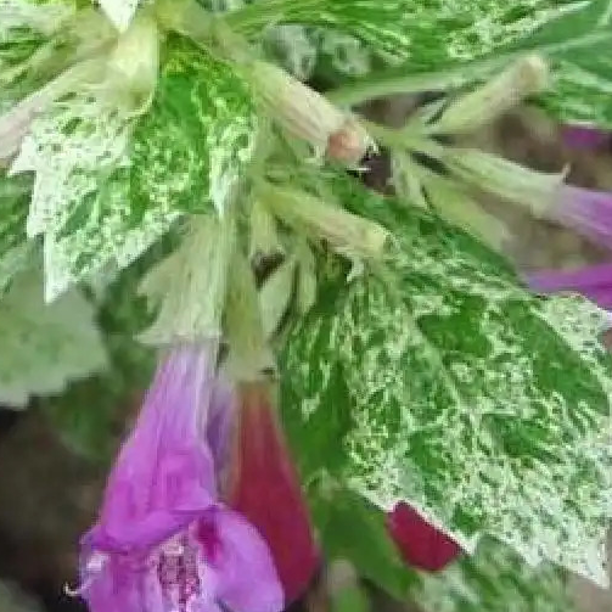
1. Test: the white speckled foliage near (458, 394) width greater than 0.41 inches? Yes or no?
yes
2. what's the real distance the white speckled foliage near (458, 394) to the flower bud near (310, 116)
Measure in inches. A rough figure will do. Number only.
1
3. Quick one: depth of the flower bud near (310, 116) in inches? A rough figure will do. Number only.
9
